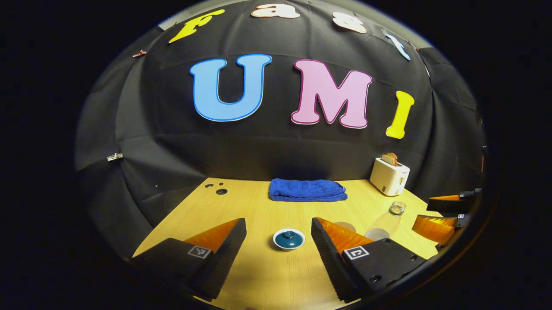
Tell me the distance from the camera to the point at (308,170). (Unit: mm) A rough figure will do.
~631 mm

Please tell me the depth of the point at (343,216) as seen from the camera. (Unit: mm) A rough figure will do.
~410 mm

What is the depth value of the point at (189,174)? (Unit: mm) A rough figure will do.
~641 mm

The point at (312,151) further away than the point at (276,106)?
Yep

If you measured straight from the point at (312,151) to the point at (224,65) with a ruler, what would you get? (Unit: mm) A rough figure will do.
~550 mm

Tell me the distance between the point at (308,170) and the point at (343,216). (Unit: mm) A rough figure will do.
~293 mm

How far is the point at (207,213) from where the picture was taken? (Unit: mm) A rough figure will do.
~418 mm

